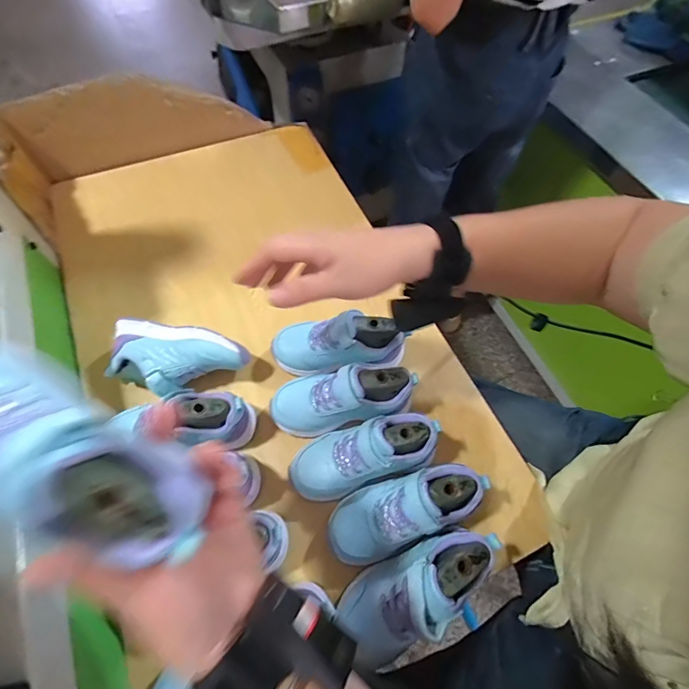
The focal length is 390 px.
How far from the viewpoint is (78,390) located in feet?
0.71

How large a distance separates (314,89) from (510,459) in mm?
1018

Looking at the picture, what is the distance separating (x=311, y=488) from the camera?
424 mm

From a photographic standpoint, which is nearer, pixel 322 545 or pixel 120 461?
pixel 120 461

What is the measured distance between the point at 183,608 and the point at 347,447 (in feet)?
0.75

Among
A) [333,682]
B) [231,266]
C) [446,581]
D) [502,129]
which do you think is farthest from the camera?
[502,129]

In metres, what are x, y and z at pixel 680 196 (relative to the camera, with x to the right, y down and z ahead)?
(0.767, -0.337, 0.887)

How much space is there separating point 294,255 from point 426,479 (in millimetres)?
254

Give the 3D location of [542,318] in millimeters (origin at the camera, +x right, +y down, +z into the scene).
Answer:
(276, -36, 542)

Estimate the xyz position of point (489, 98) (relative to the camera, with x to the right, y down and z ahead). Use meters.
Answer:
(0.260, -0.442, 0.697)

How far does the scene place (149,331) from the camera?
0.47m

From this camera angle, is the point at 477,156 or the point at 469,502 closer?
the point at 469,502

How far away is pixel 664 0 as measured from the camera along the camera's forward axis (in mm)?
1081

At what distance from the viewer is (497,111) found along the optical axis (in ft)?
2.46

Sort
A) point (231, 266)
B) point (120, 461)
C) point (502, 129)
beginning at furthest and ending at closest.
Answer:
point (502, 129)
point (231, 266)
point (120, 461)

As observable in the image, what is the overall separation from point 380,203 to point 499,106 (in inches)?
25.03

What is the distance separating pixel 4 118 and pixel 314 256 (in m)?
0.60

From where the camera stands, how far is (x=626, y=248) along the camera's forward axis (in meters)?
0.35

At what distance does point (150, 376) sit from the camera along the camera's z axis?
462 millimetres

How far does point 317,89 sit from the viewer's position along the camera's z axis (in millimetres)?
1030

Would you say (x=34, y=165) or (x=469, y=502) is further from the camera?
(x=34, y=165)

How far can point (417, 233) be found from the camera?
320 mm

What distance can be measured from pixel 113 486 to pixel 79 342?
1.436ft
